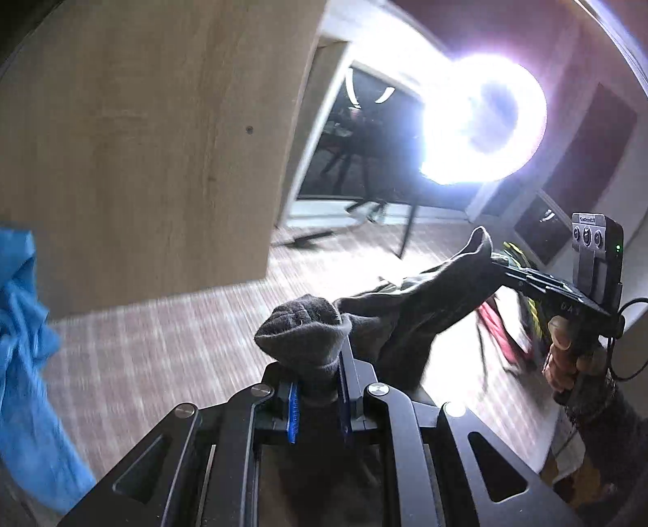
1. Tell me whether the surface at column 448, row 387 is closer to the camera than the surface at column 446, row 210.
yep
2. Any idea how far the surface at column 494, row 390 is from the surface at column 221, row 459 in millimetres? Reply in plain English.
The segment joining the surface at column 494, row 390 and the surface at column 221, row 459 has a length of 456 mm.
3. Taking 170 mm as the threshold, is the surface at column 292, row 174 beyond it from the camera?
yep
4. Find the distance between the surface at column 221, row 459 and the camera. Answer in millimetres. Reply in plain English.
From the viewpoint of this photo, the surface at column 221, row 459 is 39 mm away.
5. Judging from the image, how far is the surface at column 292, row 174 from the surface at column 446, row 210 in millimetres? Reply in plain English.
The surface at column 446, row 210 lies at a distance from the surface at column 292, row 174 of about 651 mm.
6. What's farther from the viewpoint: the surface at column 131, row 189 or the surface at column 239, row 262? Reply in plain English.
Between the surface at column 131, row 189 and the surface at column 239, row 262, the greater distance from the camera belongs to the surface at column 239, row 262.
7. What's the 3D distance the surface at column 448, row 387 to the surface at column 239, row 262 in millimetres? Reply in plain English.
As the crow flies, the surface at column 448, row 387 to the surface at column 239, row 262 is 336 mm.
